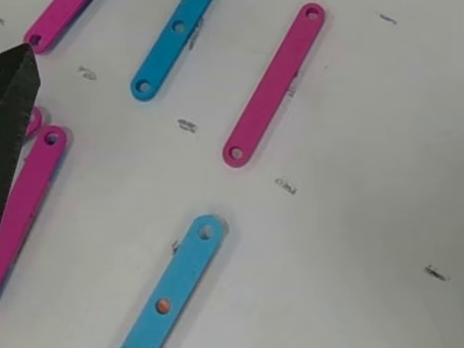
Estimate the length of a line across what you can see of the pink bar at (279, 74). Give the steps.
Physical size ≈ 13.0 cm
Opposite edges: (229, 166), (318, 4)
Apparent size = √((318 − 229)² + (166 − 4)²) = 185 px
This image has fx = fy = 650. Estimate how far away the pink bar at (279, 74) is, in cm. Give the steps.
Distance = focal length × physical size / apparent size = 650 × 13.0 / 185 = 45.7 cm
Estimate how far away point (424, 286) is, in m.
0.384
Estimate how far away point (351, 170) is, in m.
0.414
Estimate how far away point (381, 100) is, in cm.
43.0
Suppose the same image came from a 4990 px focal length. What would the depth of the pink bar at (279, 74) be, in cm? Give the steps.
Distance = focal length × physical size / apparent size = 4990 × 13.0 / 185 = 350.6 cm
